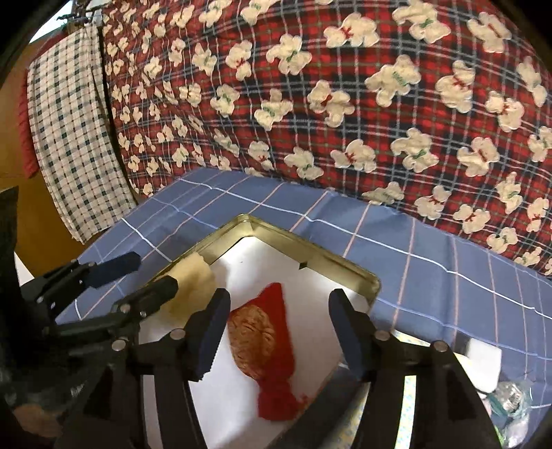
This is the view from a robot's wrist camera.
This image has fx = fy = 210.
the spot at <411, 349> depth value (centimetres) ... 6.4
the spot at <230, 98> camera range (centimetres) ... 33.8
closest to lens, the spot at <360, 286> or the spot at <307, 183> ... spot at <360, 286>
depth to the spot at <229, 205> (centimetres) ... 38.7
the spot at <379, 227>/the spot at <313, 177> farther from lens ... spot at <313, 177>
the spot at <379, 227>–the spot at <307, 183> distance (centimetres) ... 16.7
